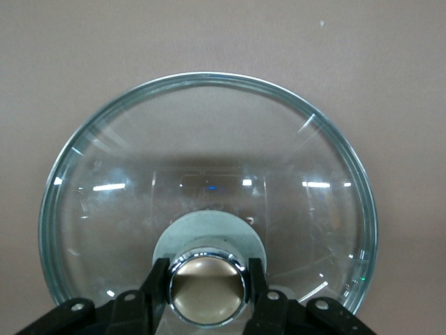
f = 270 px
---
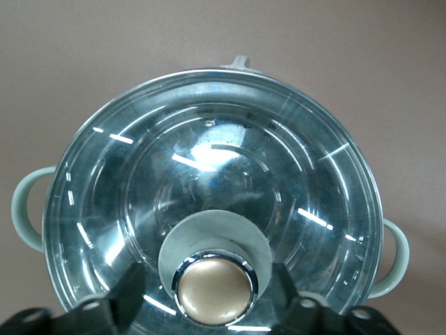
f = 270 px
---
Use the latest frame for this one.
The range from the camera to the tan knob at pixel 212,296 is 13.7 cm.
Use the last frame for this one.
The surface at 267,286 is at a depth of 19.6 cm.
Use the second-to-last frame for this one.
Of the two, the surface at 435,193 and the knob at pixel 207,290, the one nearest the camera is the knob at pixel 207,290.
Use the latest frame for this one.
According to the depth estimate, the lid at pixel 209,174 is 22.6 cm from the camera.
